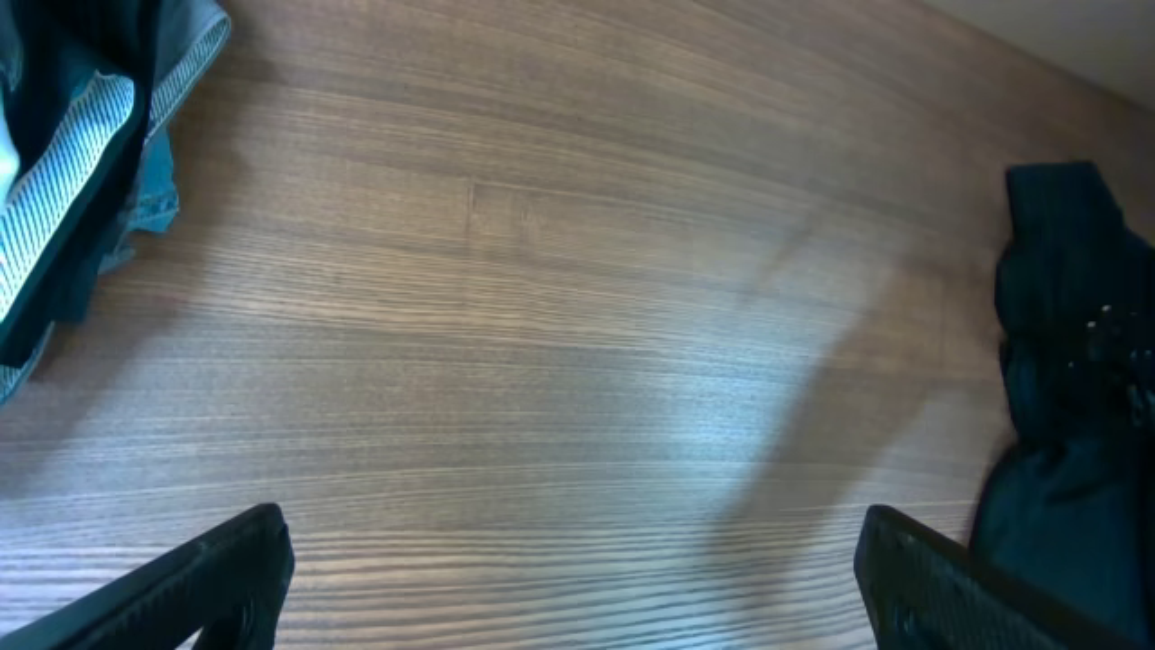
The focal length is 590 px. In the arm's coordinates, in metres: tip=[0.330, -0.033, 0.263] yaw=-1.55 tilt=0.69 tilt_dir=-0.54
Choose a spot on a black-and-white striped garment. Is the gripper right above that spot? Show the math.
Black-and-white striped garment: pixel (65, 181)
Where the gripper would land: (386, 429)
Gap right in the image ≈ -0.134 m
Gap up in the image ≈ 0.102 m
Image right, in the arm's axes = (cos(yaw), sin(yaw)) = (cos(-1.55), sin(-1.55)) = (0.021, -1.000)
Image up, in the arm's axes = (-sin(yaw), cos(yaw)) = (1.000, 0.021)
Move = gap right × image right + gap up × image up = -0.134 × (0.021, -1.000) + 0.102 × (1.000, 0.021) = (0.099, 0.136) m
Target = tip + move = (0.330, -0.033) + (0.099, 0.136) = (0.429, 0.103) m
Length of the move = √(0.099² + 0.136²) = 0.168 m
Lined up (within 0.02 m)? 0.168 ≥ 0.02, so no
